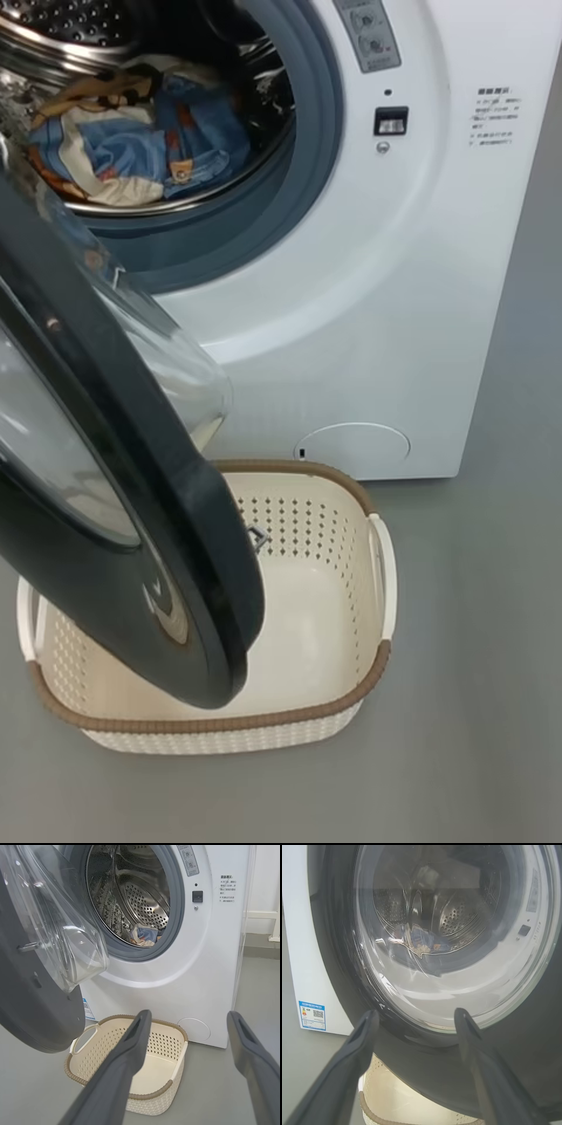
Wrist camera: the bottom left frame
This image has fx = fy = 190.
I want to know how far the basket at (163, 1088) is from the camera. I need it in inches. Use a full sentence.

The camera is separated from the basket at (163, 1088) by 14.4 inches.

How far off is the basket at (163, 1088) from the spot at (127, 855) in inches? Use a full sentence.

Measured point to point, the spot at (127, 855) and the basket at (163, 1088) are 28.2 inches apart.

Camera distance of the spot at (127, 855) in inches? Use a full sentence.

The spot at (127, 855) lies at roughly 26.3 inches from the camera.

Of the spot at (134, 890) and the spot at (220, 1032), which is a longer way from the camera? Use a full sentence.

Looking at the spot at (134, 890) and the spot at (220, 1032), the one further back is the spot at (134, 890).

